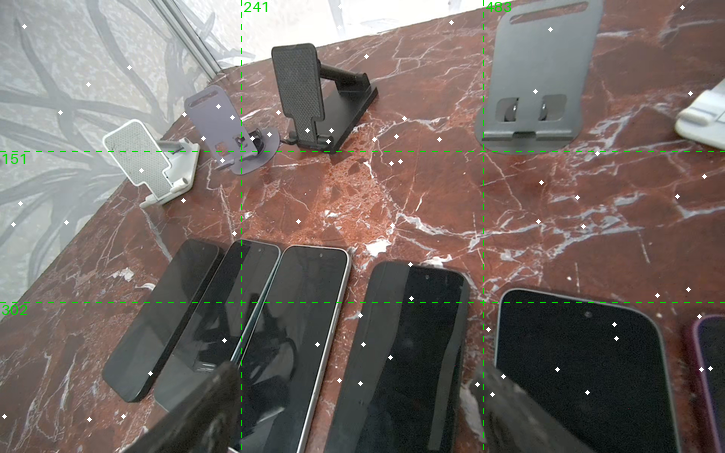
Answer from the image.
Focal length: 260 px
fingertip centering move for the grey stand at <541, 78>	right 13.6 centimeters and up 9.5 centimeters
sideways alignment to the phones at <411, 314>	right 4.3 centimeters
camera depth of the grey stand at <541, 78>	18.1 centimeters
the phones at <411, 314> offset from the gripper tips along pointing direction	7.2 centimeters
